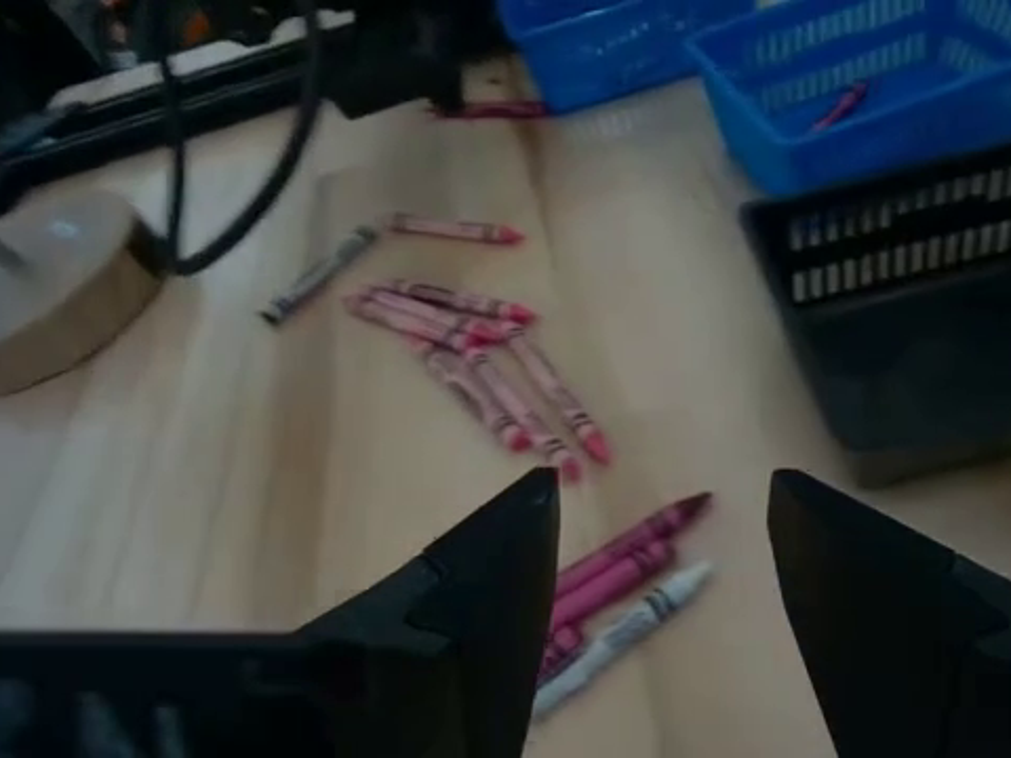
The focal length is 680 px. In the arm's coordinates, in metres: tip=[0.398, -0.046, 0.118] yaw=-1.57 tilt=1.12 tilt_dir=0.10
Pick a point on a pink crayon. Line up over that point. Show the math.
Pink crayon: pixel (447, 369)
Going straight down, the gripper lands at: (735, 732)
Offset right in the image ≈ -0.105 m
Offset up in the image ≈ 0.149 m
Image right, in the arm's axes = (cos(yaw), sin(yaw)) = (cos(-1.57), sin(-1.57)) = (0.001, -1.000)
Image up, in the arm's axes = (-sin(yaw), cos(yaw)) = (1.000, 0.001)
Move = offset right × image right + offset up × image up = -0.105 × (0.001, -1.000) + 0.149 × (1.000, 0.001) = (0.149, 0.105) m
New position = tip + move = (0.398, -0.046) + (0.149, 0.105) = (0.547, 0.059) m
Length of the move = √(0.149² + 0.105²) = 0.182 m
Already lined up (within 0.02 m)? 0.182 ≥ 0.02, so no
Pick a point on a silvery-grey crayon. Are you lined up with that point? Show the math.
Silvery-grey crayon: pixel (321, 272)
Going straight down, the gripper lands at: (735, 732)
Offset right in the image ≈ -0.192 m
Offset up in the image ≈ 0.238 m
Image right, in the arm's axes = (cos(yaw), sin(yaw)) = (cos(-1.57), sin(-1.57)) = (0.001, -1.000)
Image up, in the arm's axes = (-sin(yaw), cos(yaw)) = (1.000, 0.001)
Move = offset right × image right + offset up × image up = -0.192 × (0.001, -1.000) + 0.238 × (1.000, 0.001) = (0.238, 0.192) m
New position = tip + move = (0.398, -0.046) + (0.238, 0.192) = (0.636, 0.146) m
Length of the move = √(0.238² + 0.192²) = 0.306 m
Lined up (within 0.02 m)? 0.306 ≥ 0.02, so no
